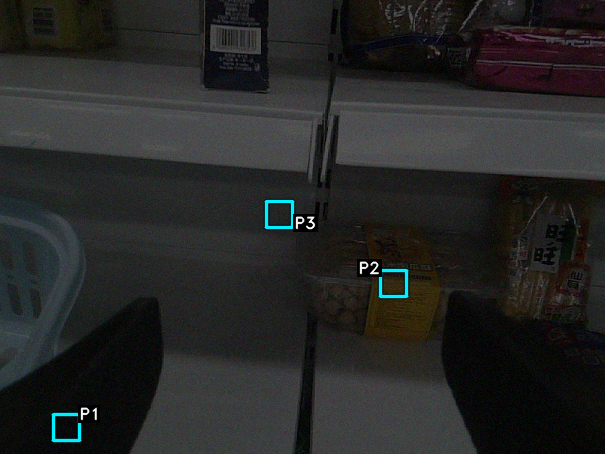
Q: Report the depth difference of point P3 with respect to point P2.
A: Around 16.0 centimetres deeper.
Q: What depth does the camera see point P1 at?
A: Approximately 7.5 centimetres.
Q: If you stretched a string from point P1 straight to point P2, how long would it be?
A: Approximately 44.6 centimetres.
